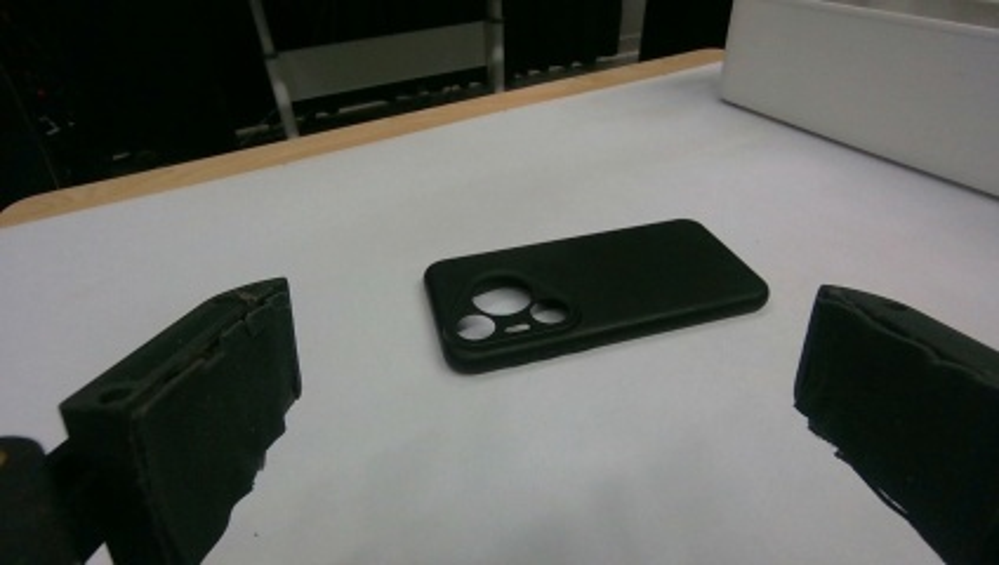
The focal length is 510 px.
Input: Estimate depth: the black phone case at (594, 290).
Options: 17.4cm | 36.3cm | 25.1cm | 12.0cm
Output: 25.1cm
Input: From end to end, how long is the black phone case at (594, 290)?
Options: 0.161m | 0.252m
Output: 0.161m
